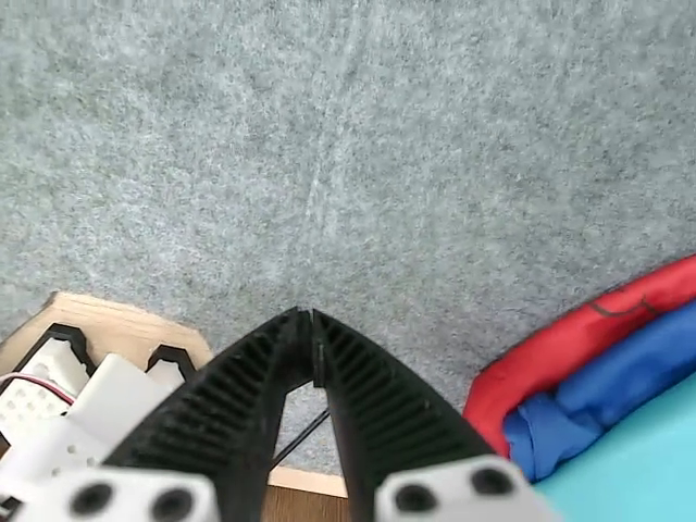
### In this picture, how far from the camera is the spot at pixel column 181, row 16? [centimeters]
Around 18.9 centimeters.

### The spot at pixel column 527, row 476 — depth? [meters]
Roughly 0.223 meters from the viewpoint.

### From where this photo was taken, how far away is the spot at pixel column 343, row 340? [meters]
0.122 meters.

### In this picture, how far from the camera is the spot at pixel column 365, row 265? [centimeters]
Approximately 23.1 centimeters.

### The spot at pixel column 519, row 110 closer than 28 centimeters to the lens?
Yes

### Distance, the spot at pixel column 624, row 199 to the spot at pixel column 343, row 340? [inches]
Roughly 6.3 inches in a straight line.

